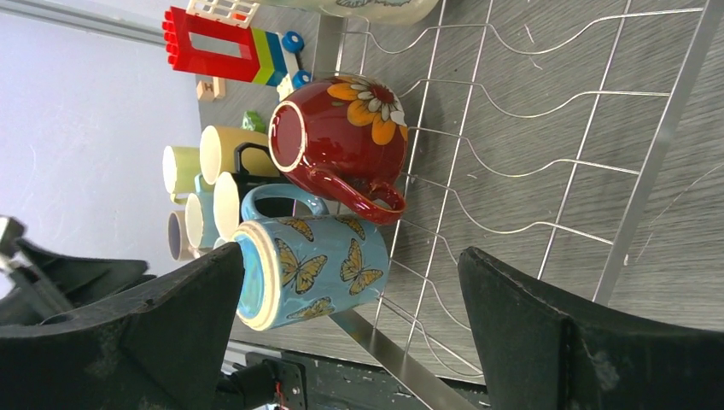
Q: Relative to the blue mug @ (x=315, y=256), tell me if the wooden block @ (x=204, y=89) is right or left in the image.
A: Left.
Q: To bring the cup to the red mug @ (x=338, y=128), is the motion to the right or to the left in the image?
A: Right.
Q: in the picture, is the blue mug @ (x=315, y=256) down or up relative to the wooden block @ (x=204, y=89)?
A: Down.
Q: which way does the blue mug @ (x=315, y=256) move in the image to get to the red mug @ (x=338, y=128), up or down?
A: Up.
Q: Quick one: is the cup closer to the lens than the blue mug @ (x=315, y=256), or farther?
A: Farther.
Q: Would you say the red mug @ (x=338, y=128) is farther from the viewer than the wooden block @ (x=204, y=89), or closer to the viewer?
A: Closer.
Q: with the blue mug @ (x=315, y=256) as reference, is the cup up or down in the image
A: Up.
